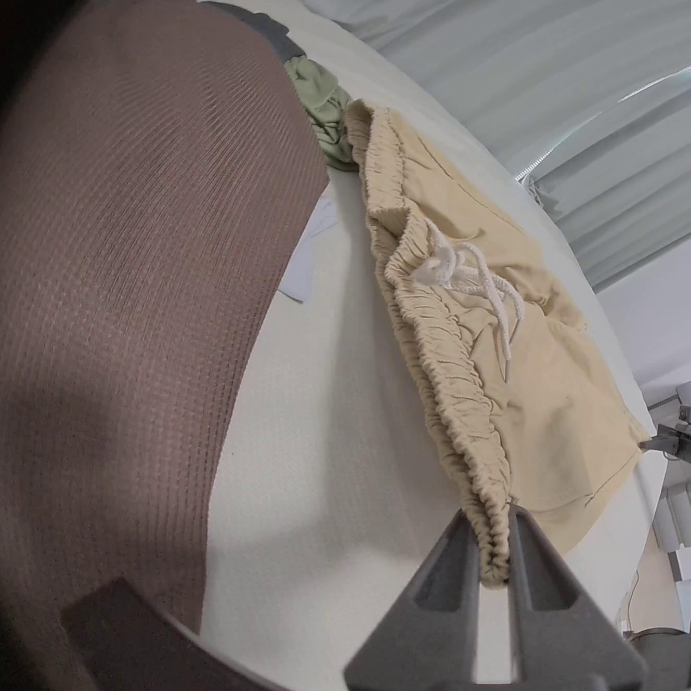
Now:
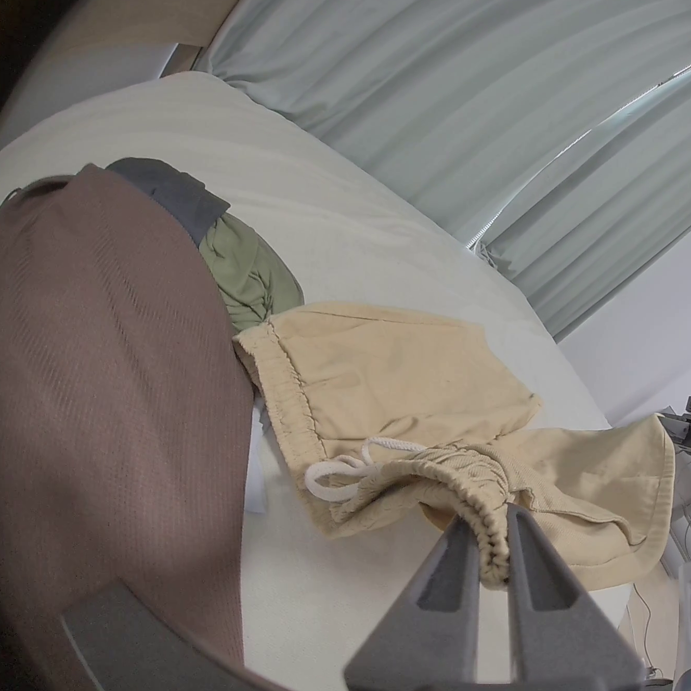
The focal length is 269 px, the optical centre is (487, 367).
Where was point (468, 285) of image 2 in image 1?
[519, 207]
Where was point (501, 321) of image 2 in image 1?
[548, 248]
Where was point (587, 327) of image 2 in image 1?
[624, 286]
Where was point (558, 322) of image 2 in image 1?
[596, 274]
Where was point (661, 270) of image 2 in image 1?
out of view
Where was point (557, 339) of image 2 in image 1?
[594, 290]
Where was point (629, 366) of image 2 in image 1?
[660, 333]
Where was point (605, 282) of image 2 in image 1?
[651, 241]
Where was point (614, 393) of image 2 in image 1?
[640, 357]
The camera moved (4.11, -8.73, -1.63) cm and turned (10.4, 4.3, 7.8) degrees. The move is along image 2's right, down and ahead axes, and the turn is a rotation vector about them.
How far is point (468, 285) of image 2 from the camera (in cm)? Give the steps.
Same point in image 1: (519, 207)
Lens distortion: too large to triangulate
Depth by eye ≈ 81.9 cm
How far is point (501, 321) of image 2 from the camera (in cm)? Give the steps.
Same point in image 1: (548, 248)
Lens distortion: too large to triangulate
Depth by eye ≈ 84.0 cm
